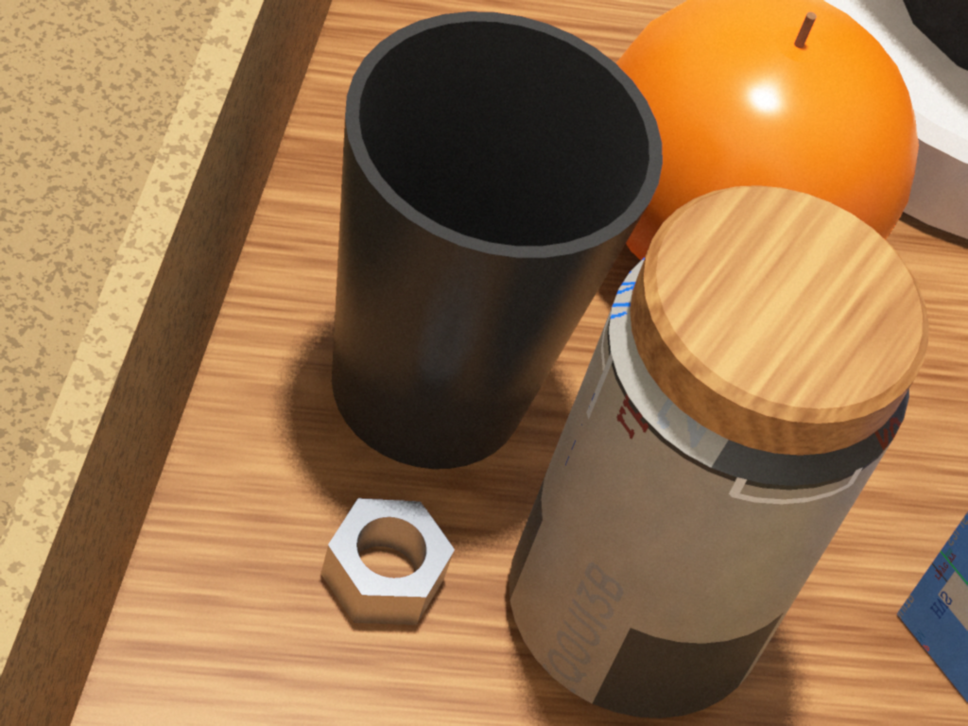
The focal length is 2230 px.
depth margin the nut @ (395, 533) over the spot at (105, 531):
7.5 centimetres
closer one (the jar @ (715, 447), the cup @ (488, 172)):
the jar
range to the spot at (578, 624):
49.3 centimetres
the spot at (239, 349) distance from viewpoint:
55.7 centimetres
